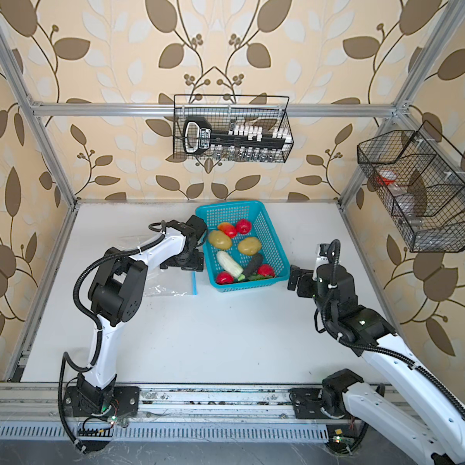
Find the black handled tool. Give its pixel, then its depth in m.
(198, 135), 0.847 m
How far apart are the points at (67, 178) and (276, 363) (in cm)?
102.8
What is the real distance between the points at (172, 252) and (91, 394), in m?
0.370
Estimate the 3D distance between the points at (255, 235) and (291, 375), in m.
0.487
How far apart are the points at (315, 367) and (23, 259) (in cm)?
95.4
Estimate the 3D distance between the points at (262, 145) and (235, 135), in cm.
9.0
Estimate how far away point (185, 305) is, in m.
0.933
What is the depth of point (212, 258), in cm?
104.7
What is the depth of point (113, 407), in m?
0.737
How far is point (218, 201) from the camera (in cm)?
126.3
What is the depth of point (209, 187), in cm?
121.3
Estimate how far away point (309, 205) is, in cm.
122.9
